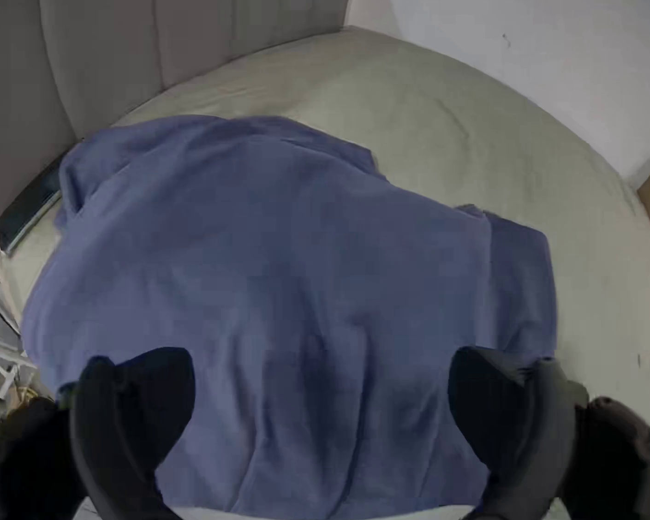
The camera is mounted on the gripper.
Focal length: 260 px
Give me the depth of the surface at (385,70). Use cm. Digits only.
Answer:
42.6
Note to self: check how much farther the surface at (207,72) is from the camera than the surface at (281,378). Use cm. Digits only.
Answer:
20.3
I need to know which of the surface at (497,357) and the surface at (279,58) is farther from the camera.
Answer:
surface at (279,58)
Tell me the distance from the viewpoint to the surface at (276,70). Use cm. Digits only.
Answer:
35.0
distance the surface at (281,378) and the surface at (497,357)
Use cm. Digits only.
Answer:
10.0
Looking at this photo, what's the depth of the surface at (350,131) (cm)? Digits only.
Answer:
27.2
